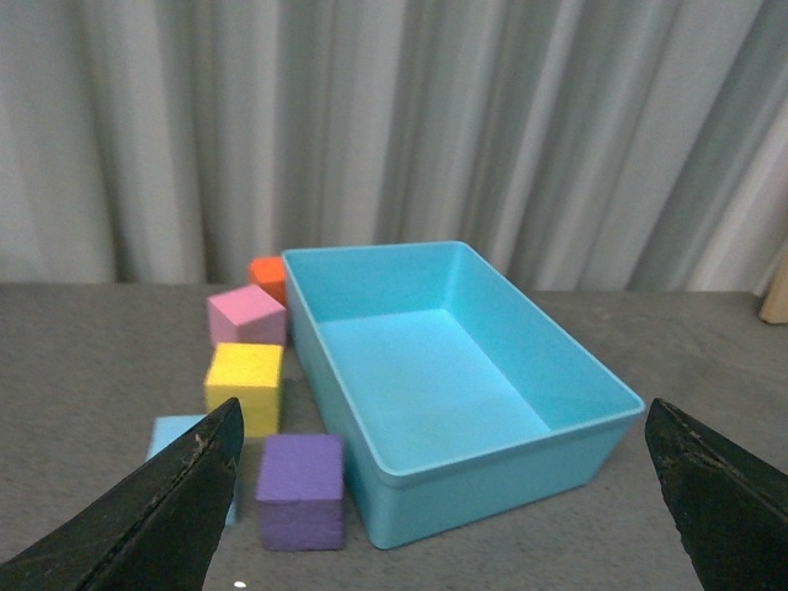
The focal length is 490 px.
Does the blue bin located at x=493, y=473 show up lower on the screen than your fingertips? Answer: yes
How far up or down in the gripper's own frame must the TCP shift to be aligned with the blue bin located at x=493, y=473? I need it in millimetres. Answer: down by 206
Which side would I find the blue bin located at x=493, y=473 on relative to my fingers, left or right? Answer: right
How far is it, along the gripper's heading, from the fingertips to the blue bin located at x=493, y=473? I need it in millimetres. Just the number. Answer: 161
